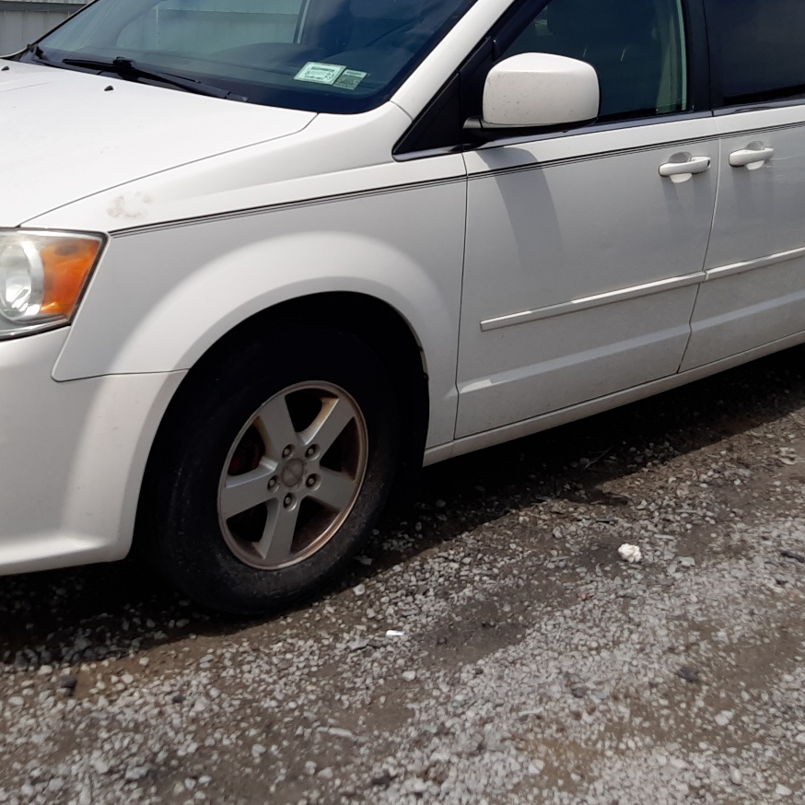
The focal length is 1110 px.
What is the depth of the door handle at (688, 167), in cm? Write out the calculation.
Endpoints: (659, 176), (710, 159)
Actual size ~ 15.5 cm
Apparent size = sqrt((710 - 659)**2 + (176 - 159)**2) = 54 px
Distance = focal length * actual size / apparent size = 1110 * 15.5 / 54 = 318.6 cm
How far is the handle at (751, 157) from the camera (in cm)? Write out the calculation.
Endpoints: (728, 158), (772, 156)
Actual size ~ 13.3 cm
Apparent size = sqrt((772 - 728)**2 + (158 - 156)**2) = 44 px
Distance = focal length * actual size / apparent size = 1110 * 13.3 / 44 = 335.5 cm
